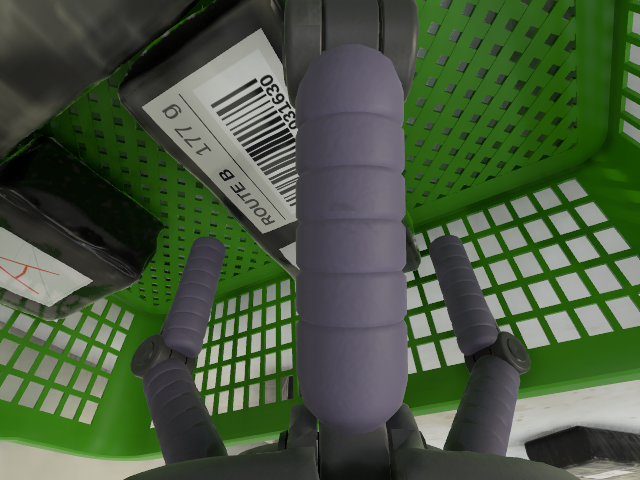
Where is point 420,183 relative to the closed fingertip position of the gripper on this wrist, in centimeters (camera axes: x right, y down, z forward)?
(4.5, -0.9, 4.0)

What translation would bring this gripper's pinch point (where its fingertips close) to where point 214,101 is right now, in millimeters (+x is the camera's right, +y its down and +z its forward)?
(-33, -22, -29)

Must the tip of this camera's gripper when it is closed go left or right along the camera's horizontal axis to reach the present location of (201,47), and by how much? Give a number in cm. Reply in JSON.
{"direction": "left", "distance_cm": 3.4}

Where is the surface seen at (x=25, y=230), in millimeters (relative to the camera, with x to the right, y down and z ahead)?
(-113, -4, 135)

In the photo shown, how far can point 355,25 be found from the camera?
4.1 centimetres

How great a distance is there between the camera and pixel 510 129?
152mm

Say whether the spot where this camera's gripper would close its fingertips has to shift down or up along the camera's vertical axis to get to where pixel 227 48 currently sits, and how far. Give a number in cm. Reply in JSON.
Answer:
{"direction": "up", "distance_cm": 3.2}

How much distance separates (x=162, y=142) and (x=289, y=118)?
0.137 feet

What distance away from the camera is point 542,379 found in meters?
0.133

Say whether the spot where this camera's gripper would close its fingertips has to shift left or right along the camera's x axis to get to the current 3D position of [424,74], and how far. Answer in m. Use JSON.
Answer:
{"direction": "right", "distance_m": 0.036}

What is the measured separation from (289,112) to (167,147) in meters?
0.042

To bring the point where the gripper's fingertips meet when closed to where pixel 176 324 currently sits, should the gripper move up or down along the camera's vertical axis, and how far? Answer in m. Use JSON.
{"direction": "down", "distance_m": 0.046}

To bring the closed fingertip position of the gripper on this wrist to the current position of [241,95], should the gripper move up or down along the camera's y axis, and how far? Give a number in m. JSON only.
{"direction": "up", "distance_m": 0.023}

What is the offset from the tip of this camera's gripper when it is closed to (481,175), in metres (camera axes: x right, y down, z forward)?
(0.073, -0.012, 0.037)

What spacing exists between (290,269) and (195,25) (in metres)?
0.098

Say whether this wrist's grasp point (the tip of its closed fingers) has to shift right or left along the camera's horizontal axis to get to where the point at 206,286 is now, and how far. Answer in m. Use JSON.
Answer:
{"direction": "left", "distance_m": 0.046}

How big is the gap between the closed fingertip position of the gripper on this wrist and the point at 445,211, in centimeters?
8.2

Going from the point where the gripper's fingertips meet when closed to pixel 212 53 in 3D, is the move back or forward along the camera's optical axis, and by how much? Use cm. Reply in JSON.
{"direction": "back", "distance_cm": 3.7}

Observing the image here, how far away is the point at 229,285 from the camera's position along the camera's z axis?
0.230 meters

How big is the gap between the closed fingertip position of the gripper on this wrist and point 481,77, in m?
0.074
